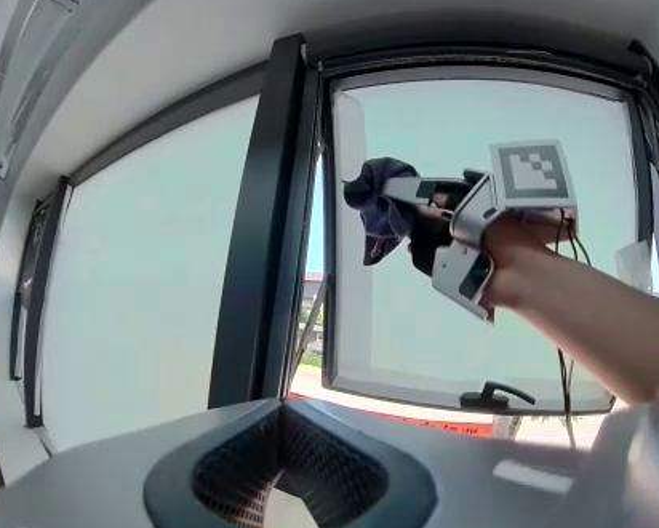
Prompt: Of the point at [202, 351] and the cloth near [381, 204], which one is farther from the camera?
Response: the point at [202, 351]

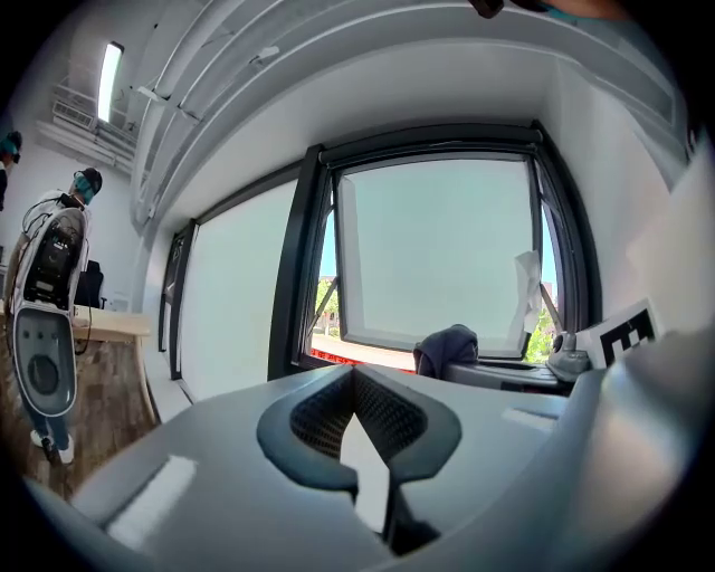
Prompt: Of the point at [210, 368] and the cloth near [447, 349], which one is farther from the camera?
Response: the point at [210, 368]

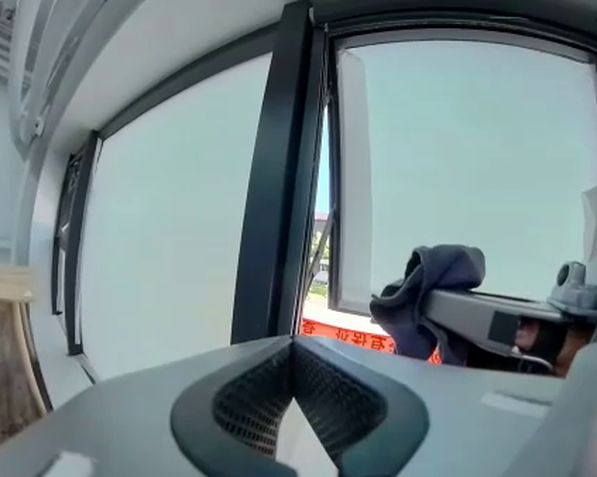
Prompt: Of the cloth near [426, 287] and the point at [398, 277], which one is farther from the camera?
Response: the point at [398, 277]

